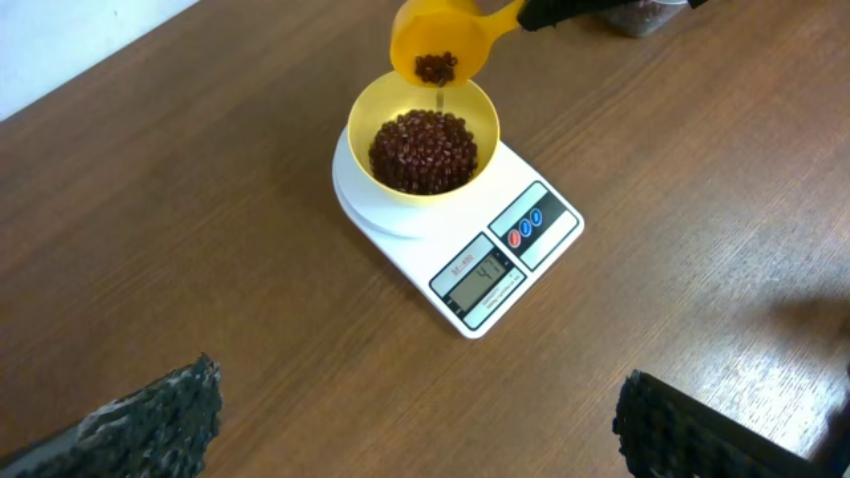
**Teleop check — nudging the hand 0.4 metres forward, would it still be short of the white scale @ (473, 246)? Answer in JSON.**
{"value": false}

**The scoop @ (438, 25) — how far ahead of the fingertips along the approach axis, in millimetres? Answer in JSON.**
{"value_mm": 225}

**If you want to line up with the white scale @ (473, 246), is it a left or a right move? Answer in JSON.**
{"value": "right"}

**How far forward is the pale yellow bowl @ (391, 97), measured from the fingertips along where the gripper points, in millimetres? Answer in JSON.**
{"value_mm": 319}

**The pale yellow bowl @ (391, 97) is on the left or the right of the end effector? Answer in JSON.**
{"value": "left"}

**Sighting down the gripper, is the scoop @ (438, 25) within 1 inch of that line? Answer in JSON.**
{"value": false}

